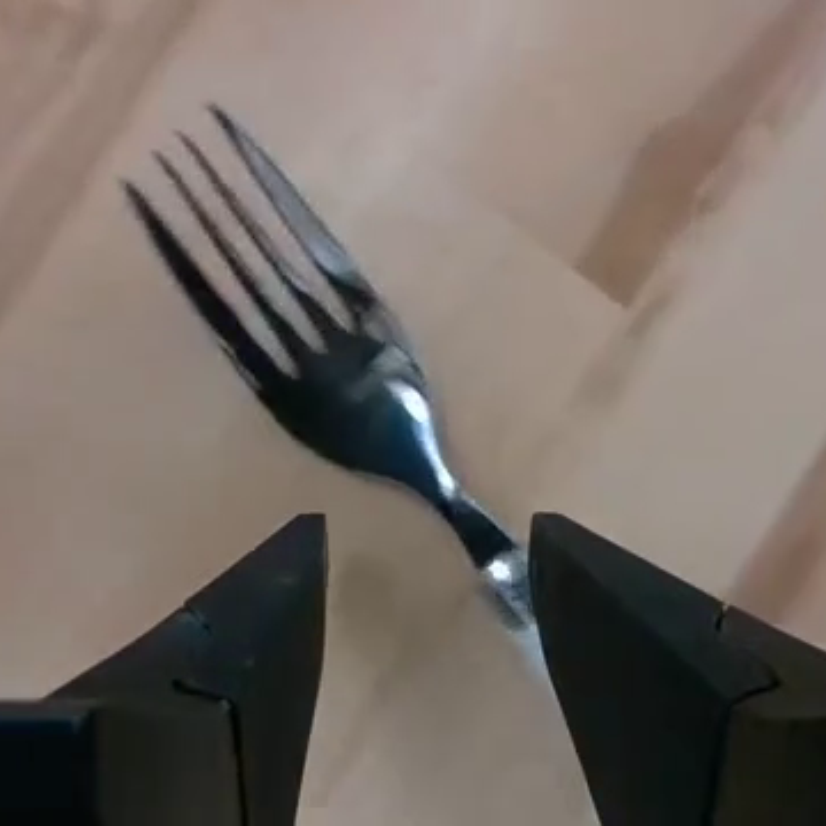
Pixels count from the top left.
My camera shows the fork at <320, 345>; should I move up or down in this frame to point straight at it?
Up.
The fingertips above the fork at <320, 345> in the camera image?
No.
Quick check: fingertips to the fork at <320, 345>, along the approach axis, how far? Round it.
Around 1 cm.
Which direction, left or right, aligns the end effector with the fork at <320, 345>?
Left.
